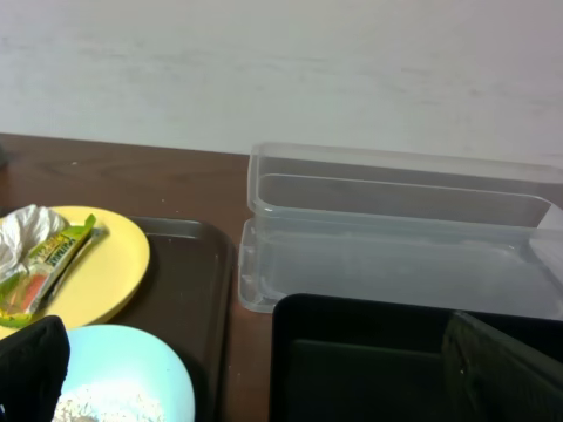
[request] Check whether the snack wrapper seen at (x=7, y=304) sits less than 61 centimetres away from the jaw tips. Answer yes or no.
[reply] Yes
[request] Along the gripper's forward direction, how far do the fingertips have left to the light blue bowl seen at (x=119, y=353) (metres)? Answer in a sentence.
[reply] Depth-wise, along the approach, the light blue bowl seen at (x=119, y=353) lies in front of the fingers by 0.111 metres.
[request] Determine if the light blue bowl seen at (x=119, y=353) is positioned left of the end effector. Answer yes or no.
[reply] Yes
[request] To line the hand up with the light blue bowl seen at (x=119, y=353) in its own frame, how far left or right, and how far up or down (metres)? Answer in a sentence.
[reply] To line the gripper up with the light blue bowl seen at (x=119, y=353) in its own frame, it should move 0.083 metres to the left and 0.114 metres down.
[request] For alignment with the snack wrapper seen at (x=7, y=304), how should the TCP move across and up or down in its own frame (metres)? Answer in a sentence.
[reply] The in-plane displacement from the gripper axis to the snack wrapper seen at (x=7, y=304) amounts to 0.191 metres to the left and 0.122 metres down.
